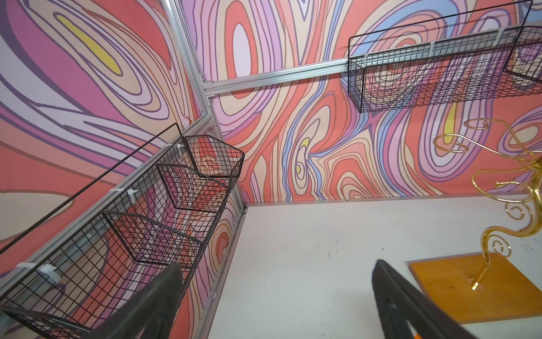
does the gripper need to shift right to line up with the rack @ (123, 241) nope
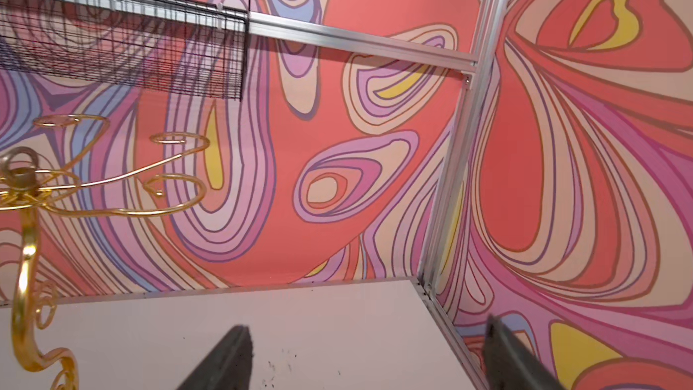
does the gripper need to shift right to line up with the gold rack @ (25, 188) nope
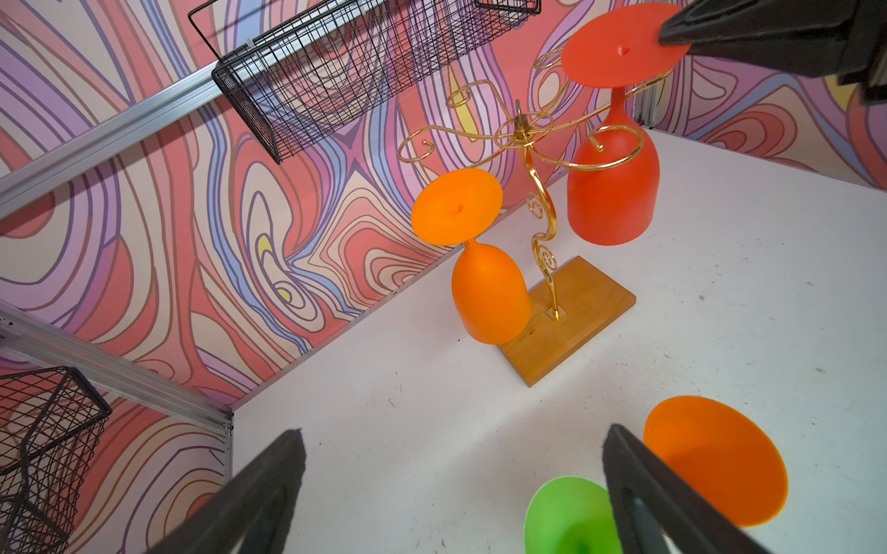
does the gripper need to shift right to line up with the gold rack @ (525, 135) yep
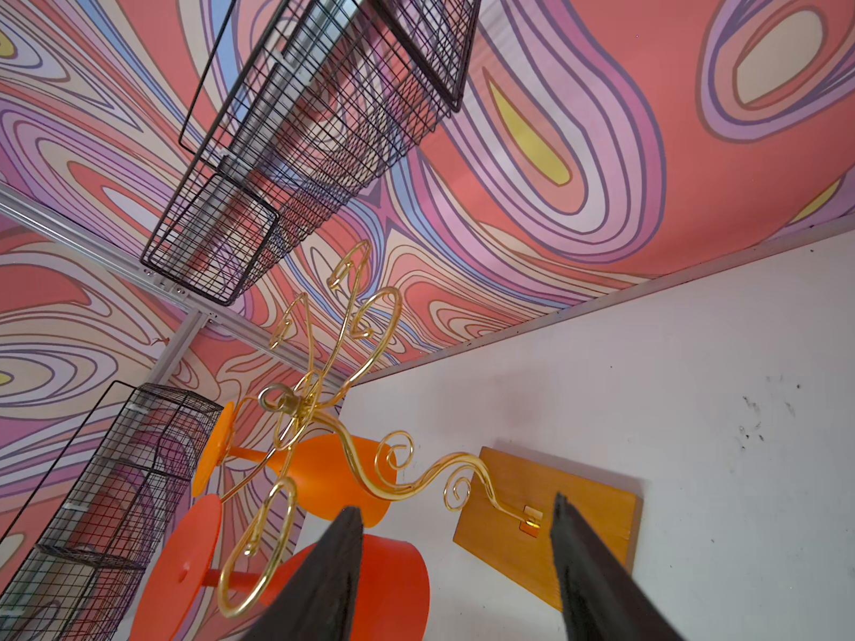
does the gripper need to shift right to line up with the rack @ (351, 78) nope
